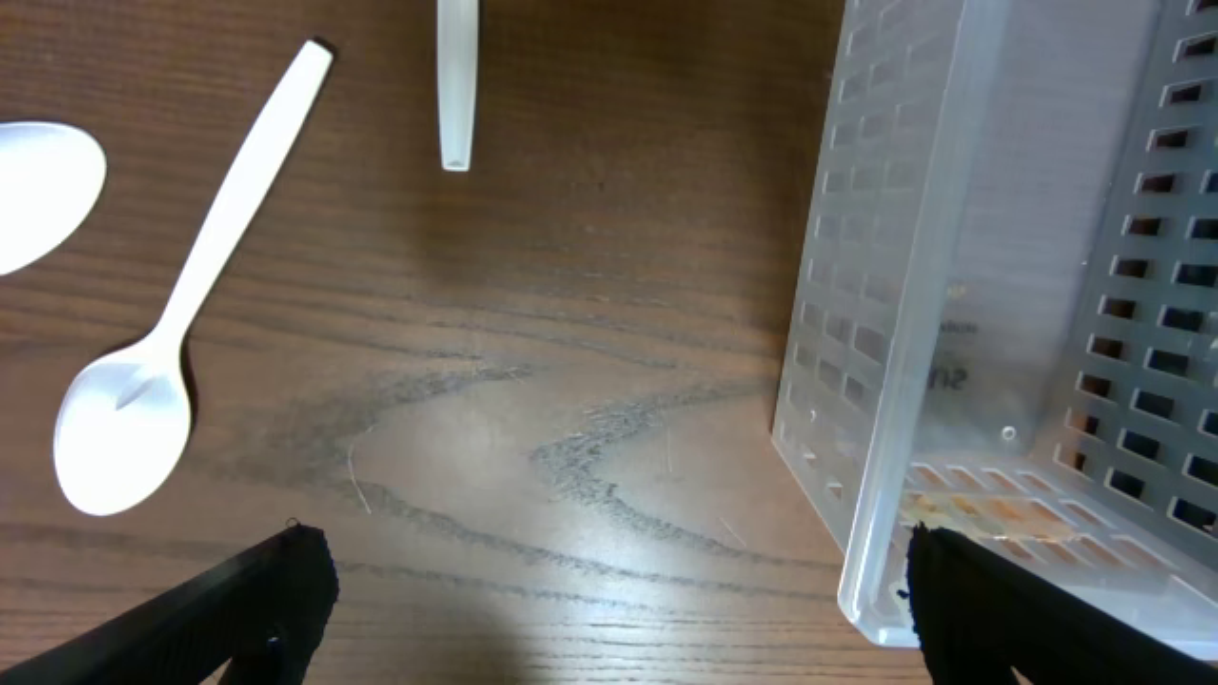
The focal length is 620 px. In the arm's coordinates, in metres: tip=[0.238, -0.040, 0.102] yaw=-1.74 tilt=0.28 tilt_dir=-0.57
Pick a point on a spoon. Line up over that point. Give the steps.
Spoon: at (52, 158)
Where the gripper would land: (572, 377)
Error right in the picture ≈ -0.151 m
Error up in the picture ≈ 0.068 m
Picture right, in the arm's axes = (cos(yaw), sin(yaw)) = (cos(-1.74), sin(-1.74)) = (-0.168, -0.986)
Picture up, in the arm's axes = (-sin(yaw), cos(yaw)) = (0.986, -0.168)
Move = error right * picture right + error up * picture up = -0.151 * (-0.168, -0.986) + 0.068 * (0.986, -0.168) = (0.092, 0.137) m
Target = tip + move = (0.238, -0.040) + (0.092, 0.137) = (0.330, 0.097) m
Length of the move = sqrt(0.092^2 + 0.137^2) = 0.165 m
Lined up to begin with (within 0.02 m)? 0.165 >= 0.02, so no
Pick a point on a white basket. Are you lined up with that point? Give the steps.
White basket: at (996, 415)
Where the gripper would land: (572, 377)
Error right in the picture ≈ 0.154 m
Error up in the picture ≈ -0.016 m
Picture right, in the arm's axes = (cos(yaw), sin(yaw)) = (cos(-1.74), sin(-1.74)) = (-0.168, -0.986)
Picture up, in the arm's axes = (-sin(yaw), cos(yaw)) = (0.986, -0.168)
Move = error right * picture right + error up * picture up = 0.154 * (-0.168, -0.986) + (-0.016) * (0.986, -0.168) = (-0.042, -0.149) m
Target = tip + move = (0.238, -0.040) + (-0.042, -0.149) = (0.196, -0.189) m
Length of the move = sqrt((-0.042)^2 + (-0.149)^2) = 0.155 m
Lined up (within 0.02 m)? 0.155 >= 0.02, so no
